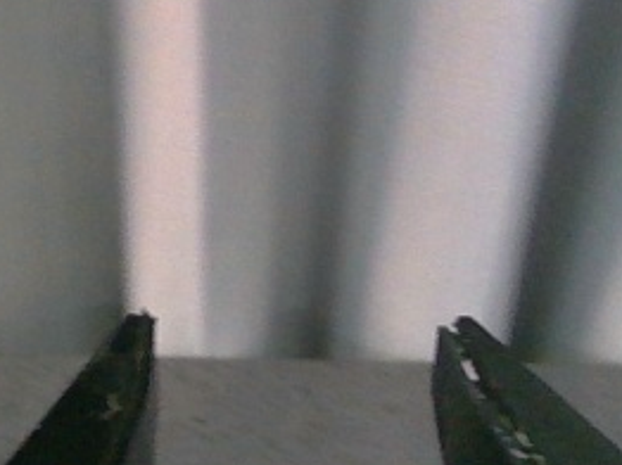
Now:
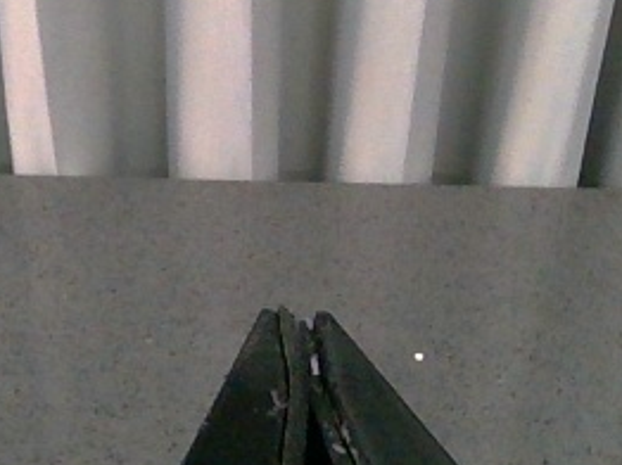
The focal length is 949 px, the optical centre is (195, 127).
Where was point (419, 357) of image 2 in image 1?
out of view
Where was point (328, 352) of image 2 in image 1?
on the gripper
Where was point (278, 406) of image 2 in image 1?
on the gripper
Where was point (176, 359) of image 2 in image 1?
out of view
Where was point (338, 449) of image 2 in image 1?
on the gripper
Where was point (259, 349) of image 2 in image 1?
on the gripper
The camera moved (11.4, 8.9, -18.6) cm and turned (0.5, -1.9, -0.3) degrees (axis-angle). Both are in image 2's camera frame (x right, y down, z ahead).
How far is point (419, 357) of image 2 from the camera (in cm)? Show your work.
Same point in image 1: out of view, so can't triangulate
Estimated depth ≈ 49.9 cm
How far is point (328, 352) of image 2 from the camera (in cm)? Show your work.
Same point in image 1: it moves with the camera, so can't triangulate
Estimated depth ≈ 8.8 cm
